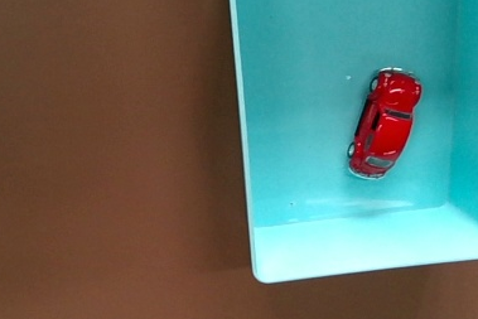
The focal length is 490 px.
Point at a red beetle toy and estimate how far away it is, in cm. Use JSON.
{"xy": [385, 124], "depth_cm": 46.2}
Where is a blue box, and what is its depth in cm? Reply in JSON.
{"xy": [352, 245], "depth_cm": 47.9}
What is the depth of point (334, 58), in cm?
48.1
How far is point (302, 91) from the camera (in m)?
0.491
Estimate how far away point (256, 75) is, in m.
0.485
